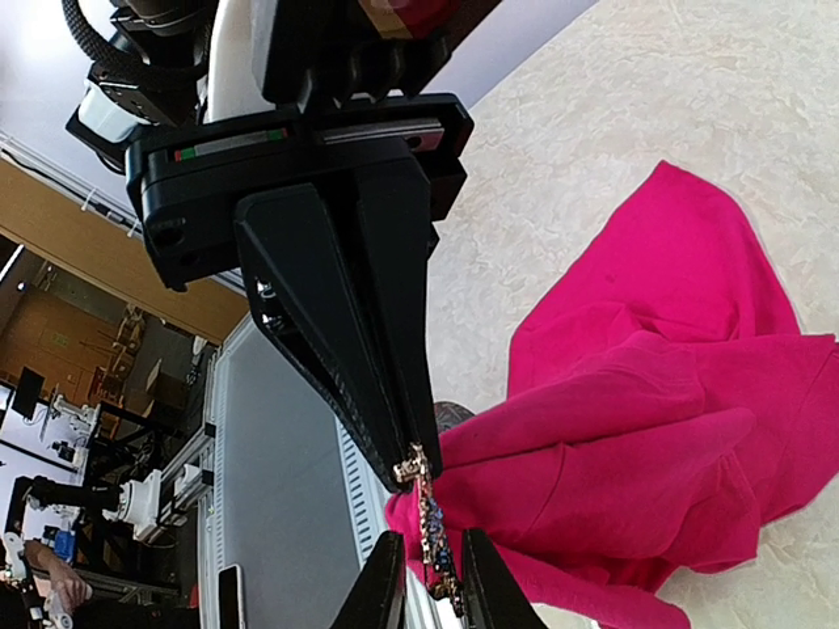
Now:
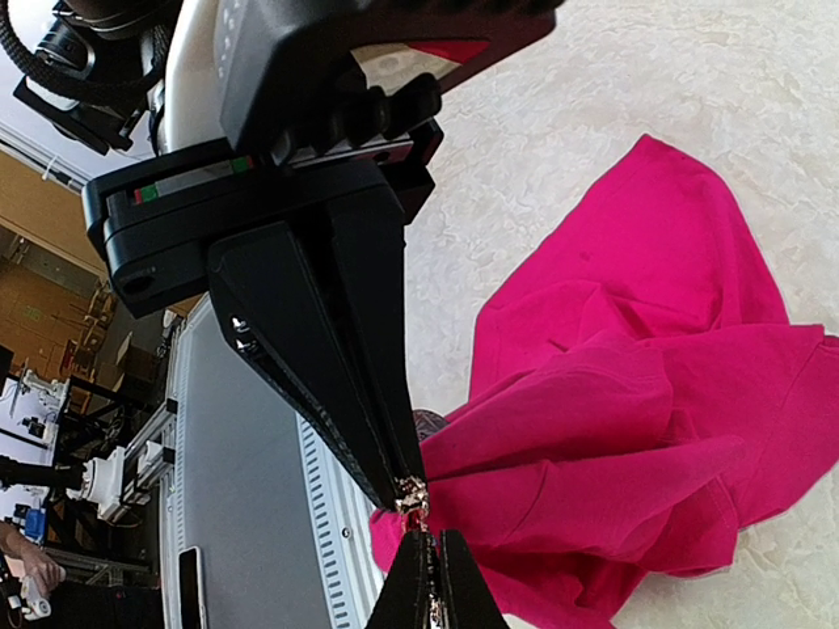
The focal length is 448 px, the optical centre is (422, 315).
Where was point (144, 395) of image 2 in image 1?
[175, 421]
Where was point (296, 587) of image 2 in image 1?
[339, 600]
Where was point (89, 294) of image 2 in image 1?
[117, 321]
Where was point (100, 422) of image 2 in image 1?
[130, 447]
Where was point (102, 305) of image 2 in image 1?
[130, 333]
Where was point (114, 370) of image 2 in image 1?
[144, 396]
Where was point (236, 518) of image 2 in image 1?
[278, 536]
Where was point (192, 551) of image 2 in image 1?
[232, 568]
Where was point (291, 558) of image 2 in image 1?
[334, 572]
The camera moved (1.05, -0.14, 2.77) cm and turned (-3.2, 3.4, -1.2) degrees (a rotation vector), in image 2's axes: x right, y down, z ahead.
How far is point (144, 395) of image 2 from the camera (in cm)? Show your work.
Match in image 1: (175, 421)
Lens distortion: too large to triangulate
Estimated depth ≈ 320.6 cm
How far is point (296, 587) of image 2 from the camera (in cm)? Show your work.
Match in image 1: (339, 600)
Lens distortion: too large to triangulate
Estimated depth ≈ 40.6 cm
